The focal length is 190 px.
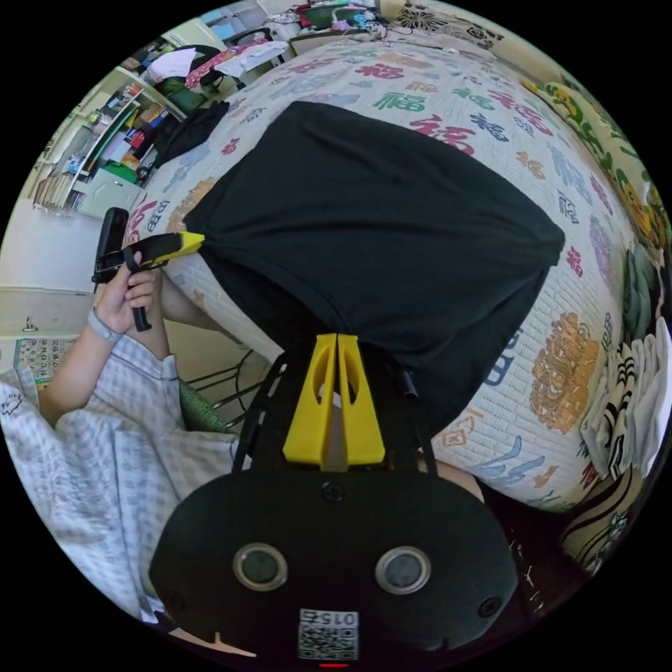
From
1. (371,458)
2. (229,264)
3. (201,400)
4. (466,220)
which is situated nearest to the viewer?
(371,458)

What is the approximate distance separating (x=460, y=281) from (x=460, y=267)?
0.049ft

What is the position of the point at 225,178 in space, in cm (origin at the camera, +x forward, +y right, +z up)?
(23.7, -18.9, 27.9)

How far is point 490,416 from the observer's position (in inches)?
7.09

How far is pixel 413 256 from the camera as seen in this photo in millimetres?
181

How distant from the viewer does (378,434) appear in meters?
0.06

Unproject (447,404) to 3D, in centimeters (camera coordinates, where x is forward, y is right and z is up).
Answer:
(18.7, 12.3, -7.0)

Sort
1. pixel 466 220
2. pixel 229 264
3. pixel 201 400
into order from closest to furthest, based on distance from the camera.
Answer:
pixel 466 220 < pixel 229 264 < pixel 201 400

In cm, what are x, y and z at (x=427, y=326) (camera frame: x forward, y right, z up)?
(17.9, 9.0, 1.3)

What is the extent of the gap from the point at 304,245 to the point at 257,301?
3.38 inches

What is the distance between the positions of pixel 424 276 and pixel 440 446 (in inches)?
7.89

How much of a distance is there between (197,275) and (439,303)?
348mm

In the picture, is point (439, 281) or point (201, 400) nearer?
point (439, 281)

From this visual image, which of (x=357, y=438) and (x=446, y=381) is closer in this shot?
(x=357, y=438)

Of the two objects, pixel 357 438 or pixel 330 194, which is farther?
pixel 330 194

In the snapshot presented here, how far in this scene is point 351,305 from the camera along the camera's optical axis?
19.3 cm

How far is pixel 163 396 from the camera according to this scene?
0.751 feet

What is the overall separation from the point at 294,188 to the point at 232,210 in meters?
0.09

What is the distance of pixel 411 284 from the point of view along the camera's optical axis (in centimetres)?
18.2

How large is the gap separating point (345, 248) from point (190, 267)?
269 millimetres

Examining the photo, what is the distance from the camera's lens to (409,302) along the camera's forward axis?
0.18 metres

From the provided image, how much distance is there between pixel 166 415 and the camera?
21.2 cm

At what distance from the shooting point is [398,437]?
0.208ft
